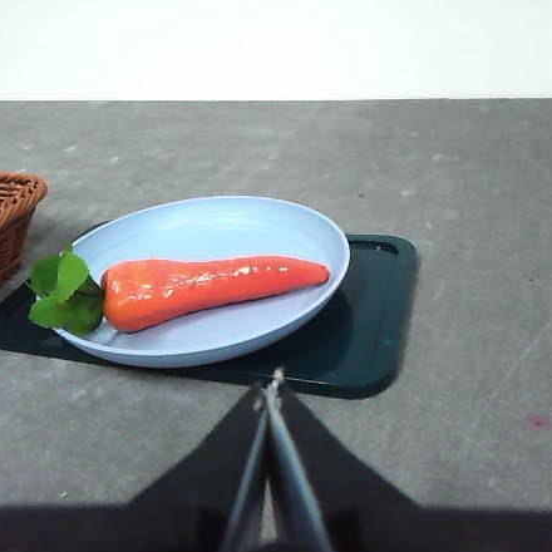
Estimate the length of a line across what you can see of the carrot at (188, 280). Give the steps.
Real span ≈ 11.6 cm
Edges: (102, 303), (286, 256)
Span in pixels = √((286 - 102)² + (303 - 256)²) = 190 px
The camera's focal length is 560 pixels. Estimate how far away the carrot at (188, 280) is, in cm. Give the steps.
Depth = focal length × real span / span in pixels = 560 × 11.6 / 190 = 34.2 cm
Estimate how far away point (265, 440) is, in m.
0.109
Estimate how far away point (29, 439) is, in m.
0.292
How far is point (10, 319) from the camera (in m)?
0.377
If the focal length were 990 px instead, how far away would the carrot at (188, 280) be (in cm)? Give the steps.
Depth = focal length × real span / span in pixels = 990 × 11.6 / 190 = 60.4 cm
